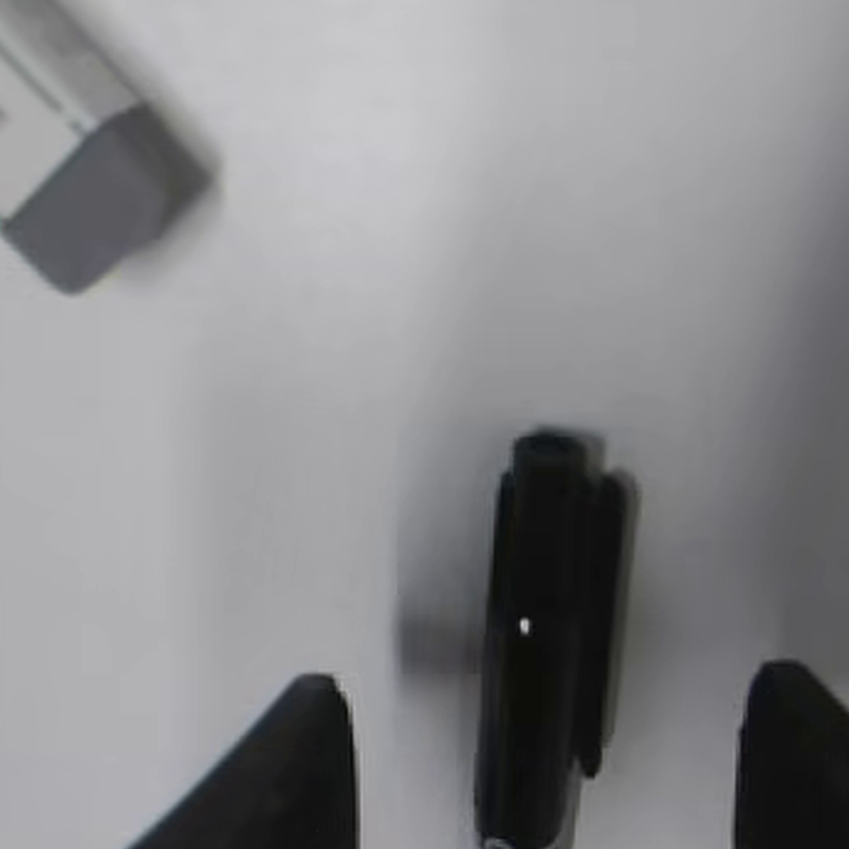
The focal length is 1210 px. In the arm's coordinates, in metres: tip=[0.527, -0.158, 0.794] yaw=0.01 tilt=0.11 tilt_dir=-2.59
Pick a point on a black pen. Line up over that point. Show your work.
Black pen: pixel (534, 803)
Where the gripper would land: (554, 713)
Gap right in the image ≈ -0.002 m
Gap up in the image ≈ -0.013 m
Image right, in the arm's axes = (cos(yaw), sin(yaw)) = (cos(0.01), sin(0.01)) = (1.000, 0.010)
Image up, in the arm's axes = (-sin(yaw), cos(yaw)) = (-0.010, 1.000)
Move = gap right × image right + gap up × image up = -0.002 × (1.000, 0.010) + (-0.013) × (-0.010, 1.000) = (-0.002, -0.013) m
New position = tip + move = (0.527, -0.158) + (-0.002, -0.013) = (0.525, -0.171) m
Distance to move = √((-0.002)² + (-0.013)²) = 0.013 m
Lined up to begin with (within 0.02 m)? 0.013 < 0.02, so yes
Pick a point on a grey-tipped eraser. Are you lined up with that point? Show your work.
Grey-tipped eraser: pixel (1, 112)
Where the gripper would land: (554, 713)
Gap right in the image ≈ -0.047 m
Gap up in the image ≈ 0.059 m
Image right, in the arm's axes = (cos(yaw), sin(yaw)) = (cos(0.01), sin(0.01)) = (1.000, 0.010)
Image up, in the arm's axes = (-sin(yaw), cos(yaw)) = (-0.010, 1.000)
Move = gap right × image right + gap up × image up = -0.047 × (1.000, 0.010) + 0.059 × (-0.010, 1.000) = (-0.048, 0.059) m
New position = tip + move = (0.527, -0.158) + (-0.048, 0.059) = (0.479, -0.099) m
Distance to move = √((-0.048)² + 0.059²) = 0.076 m
Lined up (within 0.02 m)? 0.076 ≥ 0.02, so no
